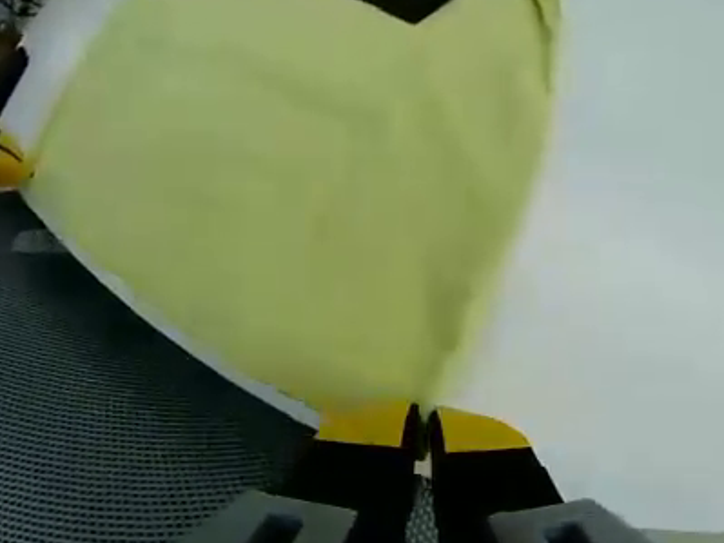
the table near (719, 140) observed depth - 12 centimeters.
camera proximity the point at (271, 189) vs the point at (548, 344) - The point at (548, 344).
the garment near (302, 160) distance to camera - 16 centimeters.
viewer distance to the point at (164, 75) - 19 centimeters.
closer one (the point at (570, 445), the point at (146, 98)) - The point at (570, 445).
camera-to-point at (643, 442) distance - 12 centimeters.
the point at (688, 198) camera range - 13 centimeters.
